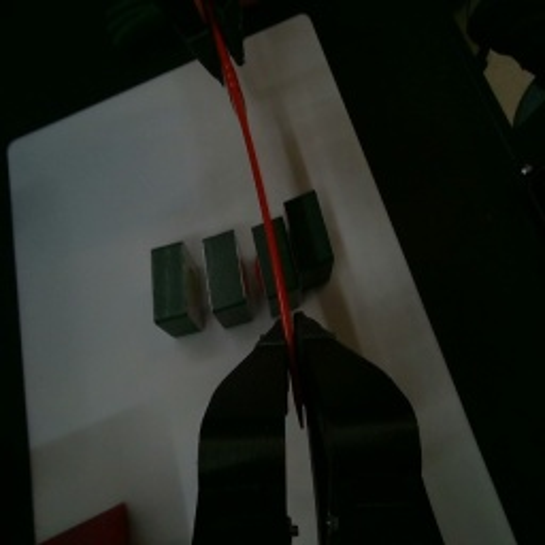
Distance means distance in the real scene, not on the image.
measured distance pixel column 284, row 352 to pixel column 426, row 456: 13.3 cm
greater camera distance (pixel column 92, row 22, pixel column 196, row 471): pixel column 92, row 22
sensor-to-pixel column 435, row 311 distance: 20.6 cm
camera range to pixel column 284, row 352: 10.4 cm
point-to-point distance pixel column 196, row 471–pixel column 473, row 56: 29.6 cm
